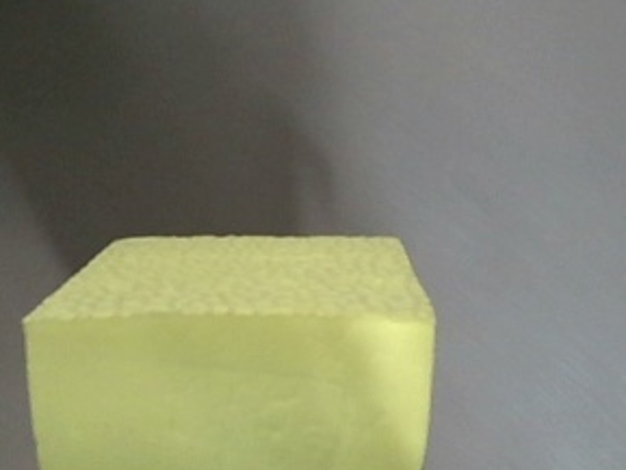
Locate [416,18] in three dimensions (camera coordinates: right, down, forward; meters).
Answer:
(0.029, -0.060, 0.228)

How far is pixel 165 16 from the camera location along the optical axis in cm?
22.9

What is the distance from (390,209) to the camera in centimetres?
23.6

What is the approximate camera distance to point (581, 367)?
24.3cm

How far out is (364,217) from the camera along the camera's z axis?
23.7 centimetres

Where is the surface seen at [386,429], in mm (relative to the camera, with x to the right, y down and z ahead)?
(11, 28, 123)

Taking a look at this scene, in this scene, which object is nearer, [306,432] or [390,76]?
[306,432]

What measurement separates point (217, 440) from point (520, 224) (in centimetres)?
13.9

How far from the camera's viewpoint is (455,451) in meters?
0.248

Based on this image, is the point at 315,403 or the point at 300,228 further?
the point at 300,228

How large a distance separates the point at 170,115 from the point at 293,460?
0.134 metres

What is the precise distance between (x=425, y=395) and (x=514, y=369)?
128 millimetres

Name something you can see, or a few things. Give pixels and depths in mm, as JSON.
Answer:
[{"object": "yellow block", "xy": [237, 451], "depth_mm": 123}]

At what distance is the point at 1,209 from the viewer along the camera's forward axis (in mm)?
238

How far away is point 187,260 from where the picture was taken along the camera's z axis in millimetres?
151

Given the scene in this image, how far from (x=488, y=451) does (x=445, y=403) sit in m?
0.019

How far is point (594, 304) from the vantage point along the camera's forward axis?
240mm

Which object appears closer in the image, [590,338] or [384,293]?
[384,293]
